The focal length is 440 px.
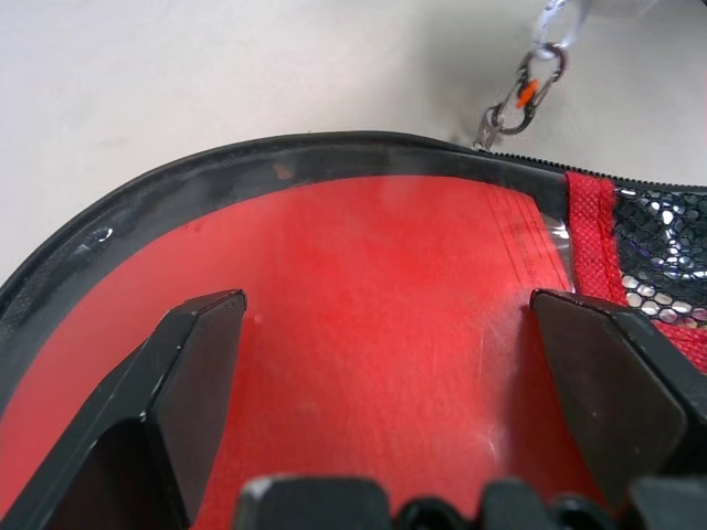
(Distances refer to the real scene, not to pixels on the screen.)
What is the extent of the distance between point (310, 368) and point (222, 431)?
0.024m

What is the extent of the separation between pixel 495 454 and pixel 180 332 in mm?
67

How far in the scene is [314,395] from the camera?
9.6 cm

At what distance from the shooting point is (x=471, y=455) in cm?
9.0

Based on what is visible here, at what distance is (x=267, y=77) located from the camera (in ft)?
0.546

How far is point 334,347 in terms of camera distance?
101 millimetres

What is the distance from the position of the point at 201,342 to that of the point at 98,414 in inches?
0.77

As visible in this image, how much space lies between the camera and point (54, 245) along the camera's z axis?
0.112 meters

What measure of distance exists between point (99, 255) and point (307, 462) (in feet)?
0.246

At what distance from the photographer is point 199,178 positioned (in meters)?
0.120

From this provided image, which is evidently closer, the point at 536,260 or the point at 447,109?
the point at 536,260

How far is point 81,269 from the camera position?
112 millimetres

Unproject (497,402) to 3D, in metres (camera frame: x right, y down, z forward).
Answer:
(0.031, 0.030, 0.095)

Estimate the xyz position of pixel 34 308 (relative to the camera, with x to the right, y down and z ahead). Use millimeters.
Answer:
(-78, 10, 107)

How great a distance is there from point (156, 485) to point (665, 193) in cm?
13.4

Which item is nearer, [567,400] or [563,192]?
[567,400]

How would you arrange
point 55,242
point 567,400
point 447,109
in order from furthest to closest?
1. point 447,109
2. point 55,242
3. point 567,400

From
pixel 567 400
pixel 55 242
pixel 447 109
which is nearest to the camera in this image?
pixel 567 400

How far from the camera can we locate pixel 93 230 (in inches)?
4.51

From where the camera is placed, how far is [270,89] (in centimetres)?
16.4

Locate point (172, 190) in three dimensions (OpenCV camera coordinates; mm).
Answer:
(-49, -21, 119)

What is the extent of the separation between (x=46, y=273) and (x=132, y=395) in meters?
0.069

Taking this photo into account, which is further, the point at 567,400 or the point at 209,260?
the point at 209,260
